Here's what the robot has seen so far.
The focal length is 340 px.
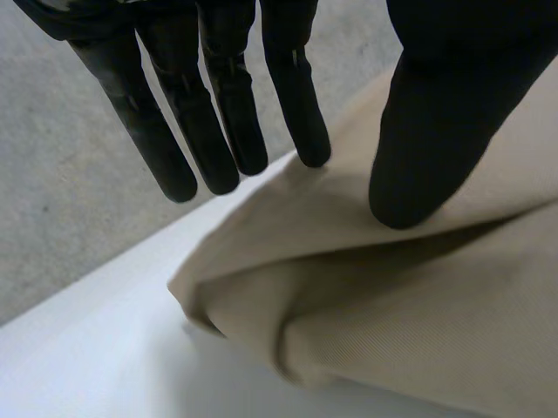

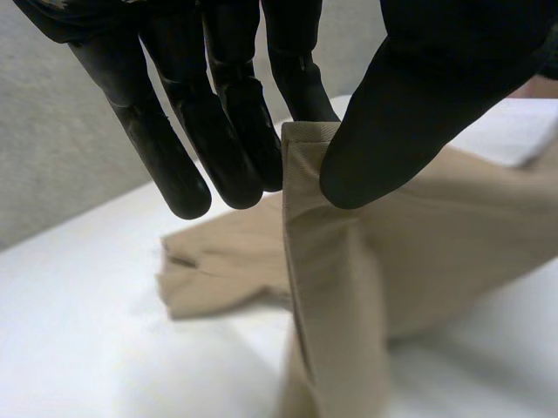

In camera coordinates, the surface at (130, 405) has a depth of 36.4 cm.
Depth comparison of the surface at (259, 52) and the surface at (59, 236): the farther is the surface at (259, 52).
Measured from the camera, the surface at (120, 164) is 76.9 cm away.
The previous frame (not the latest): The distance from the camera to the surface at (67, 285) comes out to 44.4 cm.
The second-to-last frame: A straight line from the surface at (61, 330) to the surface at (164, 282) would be 11.5 cm long.
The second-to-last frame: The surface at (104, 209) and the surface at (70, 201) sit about 4.1 cm from each other.
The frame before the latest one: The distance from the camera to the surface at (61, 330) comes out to 34.5 cm.
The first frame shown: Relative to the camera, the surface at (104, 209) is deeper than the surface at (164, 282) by 11.3 cm.
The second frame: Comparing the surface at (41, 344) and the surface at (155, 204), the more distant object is the surface at (155, 204).
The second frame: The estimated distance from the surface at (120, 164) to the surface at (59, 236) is 19.6 cm.
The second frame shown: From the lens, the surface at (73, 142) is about 70.0 cm away.
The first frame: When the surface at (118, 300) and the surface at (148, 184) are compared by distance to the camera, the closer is the surface at (118, 300).
